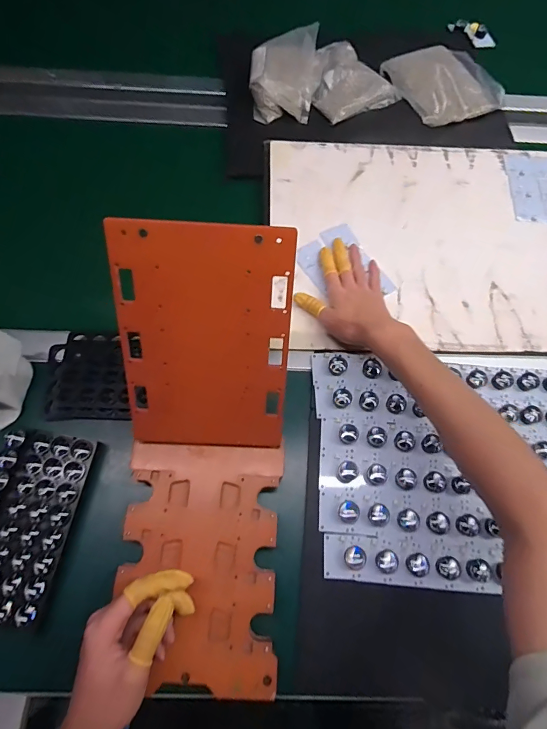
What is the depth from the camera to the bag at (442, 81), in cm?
71.7
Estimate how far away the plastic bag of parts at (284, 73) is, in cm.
69.4
